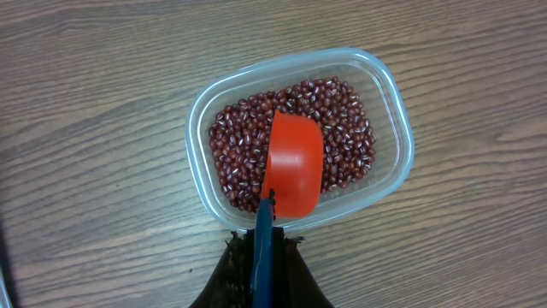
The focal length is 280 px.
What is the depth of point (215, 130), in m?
0.22
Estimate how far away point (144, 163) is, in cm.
25.5
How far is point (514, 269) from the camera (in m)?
0.28
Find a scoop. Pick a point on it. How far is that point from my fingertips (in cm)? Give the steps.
Where the fingertips would meet: pixel (270, 254), depth ≈ 9.5 cm
Scoop: pixel (295, 152), depth ≈ 15.0 cm
Ahead = object depth - fingertip depth = 15.0 - 9.5 = 5.5 cm
Right of the fingertips ≈ 1.3 cm
Down from the fingertips ≈ -3.5 cm
Distance = √(ahead² + right² + down²) = √(5.5² + 1.3² + (-3.5)²) = 6.6 cm
